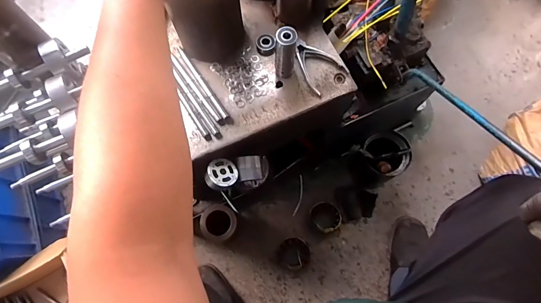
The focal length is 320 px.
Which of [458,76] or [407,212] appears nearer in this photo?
[407,212]

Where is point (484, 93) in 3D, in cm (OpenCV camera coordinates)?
(67.9, -18.5, 102.9)

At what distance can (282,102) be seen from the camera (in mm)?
542

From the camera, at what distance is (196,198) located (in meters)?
0.920

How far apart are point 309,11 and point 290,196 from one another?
511 mm

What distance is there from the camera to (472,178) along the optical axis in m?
0.937

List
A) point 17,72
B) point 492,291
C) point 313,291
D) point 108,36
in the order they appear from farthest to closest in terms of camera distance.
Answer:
1. point 313,291
2. point 492,291
3. point 17,72
4. point 108,36

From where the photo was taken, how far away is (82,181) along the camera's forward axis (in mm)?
223

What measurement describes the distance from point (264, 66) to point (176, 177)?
35.0 centimetres

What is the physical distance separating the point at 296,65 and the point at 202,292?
41.1cm

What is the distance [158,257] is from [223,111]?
33.3 centimetres

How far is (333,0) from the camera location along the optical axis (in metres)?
0.715

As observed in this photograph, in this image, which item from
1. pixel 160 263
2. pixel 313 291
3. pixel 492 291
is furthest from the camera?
pixel 313 291

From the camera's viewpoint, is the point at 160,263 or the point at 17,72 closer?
the point at 160,263

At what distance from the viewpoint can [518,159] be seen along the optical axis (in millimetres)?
829

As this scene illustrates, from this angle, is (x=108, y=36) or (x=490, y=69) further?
(x=490, y=69)

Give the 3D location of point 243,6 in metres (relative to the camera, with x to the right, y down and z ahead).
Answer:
(-0.049, -0.266, 0.595)

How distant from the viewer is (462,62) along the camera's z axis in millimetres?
1058

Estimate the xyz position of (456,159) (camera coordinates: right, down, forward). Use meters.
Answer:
(0.545, 0.022, 0.951)

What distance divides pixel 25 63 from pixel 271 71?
34.6cm

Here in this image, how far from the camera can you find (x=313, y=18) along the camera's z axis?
594mm

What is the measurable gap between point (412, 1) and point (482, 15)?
75.9 centimetres

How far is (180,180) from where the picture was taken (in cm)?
26.5
